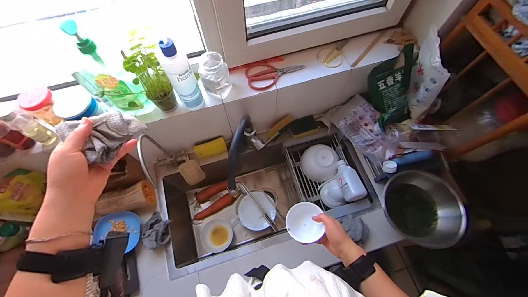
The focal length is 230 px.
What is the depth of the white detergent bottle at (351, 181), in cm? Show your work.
Edge pixels: (340, 160), (357, 200)
Actual size: about 15.7 cm
Size in pixels = sqrt((357 - 340)^2 + (200 - 160)^2) = 43 px
Distance = focal length * actual size / size in pixels = 230 * 15.7 / 43 = 84.0 cm
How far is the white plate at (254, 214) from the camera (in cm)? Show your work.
Edge pixels: (256, 189), (256, 231)
Actual size: about 17.6 cm
Size in pixels = 231 - 189 = 42 px
Distance = focal length * actual size / size in pixels = 230 * 17.6 / 42 = 96.4 cm
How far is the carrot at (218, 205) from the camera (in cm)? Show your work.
Edge pixels: (195, 220), (233, 196)
Actual size: about 19.7 cm
Size in pixels = sqrt((233 - 195)^2 + (220 - 196)^2) = 45 px
Distance = focal length * actual size / size in pixels = 230 * 19.7 / 45 = 100.7 cm
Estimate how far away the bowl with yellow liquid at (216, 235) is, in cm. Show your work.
Edge pixels: (216, 218), (216, 253)
Actual size: about 14.3 cm
Size in pixels = 253 - 218 = 35 px
Distance = focal length * actual size / size in pixels = 230 * 14.3 / 35 = 94.0 cm
